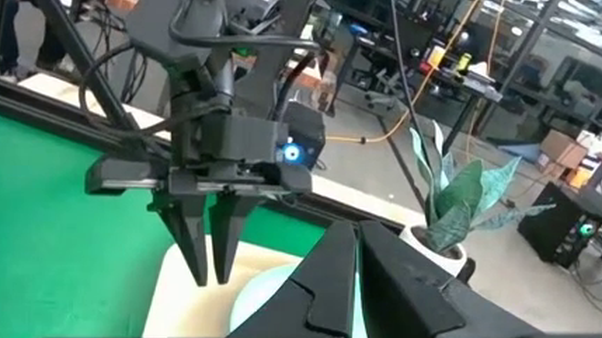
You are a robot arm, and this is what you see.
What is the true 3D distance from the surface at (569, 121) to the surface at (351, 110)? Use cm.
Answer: 215.8cm
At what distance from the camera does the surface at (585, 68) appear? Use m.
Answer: 4.063m
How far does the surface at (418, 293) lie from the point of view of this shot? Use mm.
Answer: 70mm
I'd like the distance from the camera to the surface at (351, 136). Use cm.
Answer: 345.9cm
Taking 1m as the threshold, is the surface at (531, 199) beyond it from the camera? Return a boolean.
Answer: true
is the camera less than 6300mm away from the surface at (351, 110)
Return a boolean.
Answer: true
